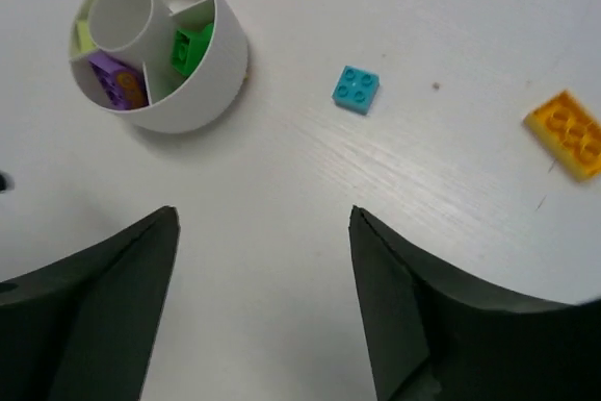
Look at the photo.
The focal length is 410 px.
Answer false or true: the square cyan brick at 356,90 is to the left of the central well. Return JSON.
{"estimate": "false"}
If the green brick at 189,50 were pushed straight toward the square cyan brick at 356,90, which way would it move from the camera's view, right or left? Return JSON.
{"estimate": "right"}
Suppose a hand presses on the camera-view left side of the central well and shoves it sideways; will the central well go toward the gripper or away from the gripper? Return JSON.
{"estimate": "toward the gripper"}
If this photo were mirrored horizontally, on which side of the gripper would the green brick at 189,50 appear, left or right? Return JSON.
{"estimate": "right"}
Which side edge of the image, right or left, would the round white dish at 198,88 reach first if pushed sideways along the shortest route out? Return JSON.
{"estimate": "left"}
